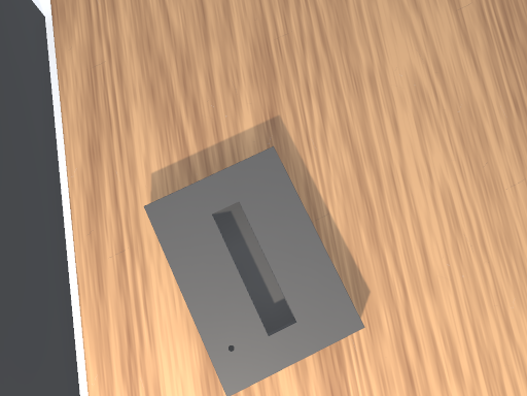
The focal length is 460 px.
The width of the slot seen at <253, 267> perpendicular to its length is 30 millimetres.
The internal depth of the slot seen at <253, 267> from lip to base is 28 millimetres.
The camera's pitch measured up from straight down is 11 degrees.
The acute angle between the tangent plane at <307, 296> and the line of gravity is 90 degrees.
